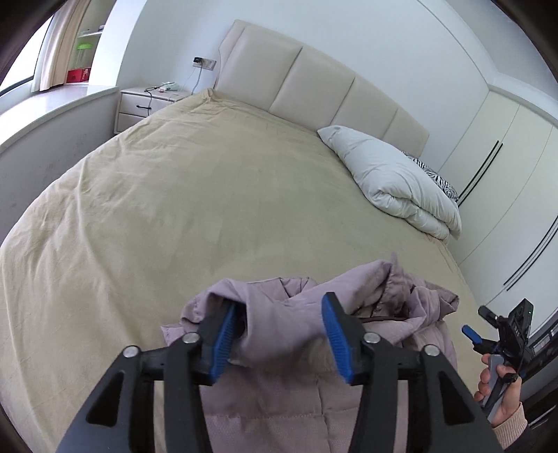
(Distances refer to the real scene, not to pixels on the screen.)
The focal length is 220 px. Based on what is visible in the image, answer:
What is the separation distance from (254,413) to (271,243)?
0.966 ft

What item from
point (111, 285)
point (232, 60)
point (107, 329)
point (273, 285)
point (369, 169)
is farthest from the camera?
point (232, 60)

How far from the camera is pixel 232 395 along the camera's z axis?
6.39 inches

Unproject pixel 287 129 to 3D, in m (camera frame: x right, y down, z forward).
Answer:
(0.052, -0.687, 1.190)

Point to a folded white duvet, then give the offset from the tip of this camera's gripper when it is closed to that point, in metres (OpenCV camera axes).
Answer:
[398, 181], offset (0.512, -0.290, 0.664)

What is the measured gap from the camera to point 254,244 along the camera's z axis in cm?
37.9

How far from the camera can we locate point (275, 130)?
1060 millimetres

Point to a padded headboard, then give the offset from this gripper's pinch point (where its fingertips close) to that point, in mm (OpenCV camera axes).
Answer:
(314, 84), offset (249, -1141, 1066)

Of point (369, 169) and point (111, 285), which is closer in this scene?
point (111, 285)

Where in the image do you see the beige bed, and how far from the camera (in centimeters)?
(181, 195), 37.6 centimeters

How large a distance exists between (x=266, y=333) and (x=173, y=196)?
0.351m

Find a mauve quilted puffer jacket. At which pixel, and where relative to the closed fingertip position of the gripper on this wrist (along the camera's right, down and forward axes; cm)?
(289, 335), offset (0.6, 1.7, -2.0)

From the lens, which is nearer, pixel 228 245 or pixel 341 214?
pixel 228 245

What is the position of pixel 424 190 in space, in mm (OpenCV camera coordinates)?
(698, -244, 838)

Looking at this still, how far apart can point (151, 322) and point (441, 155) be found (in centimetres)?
262.9

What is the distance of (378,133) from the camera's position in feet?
4.740

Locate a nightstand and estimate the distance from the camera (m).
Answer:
[146, 105], 1.008 m

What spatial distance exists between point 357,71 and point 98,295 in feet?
6.411

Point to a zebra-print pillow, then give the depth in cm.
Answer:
(436, 178), 110.5 cm

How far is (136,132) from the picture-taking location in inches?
18.50

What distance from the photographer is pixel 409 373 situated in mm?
58

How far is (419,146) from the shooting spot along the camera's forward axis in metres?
1.557

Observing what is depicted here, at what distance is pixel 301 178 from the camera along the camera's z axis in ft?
2.306
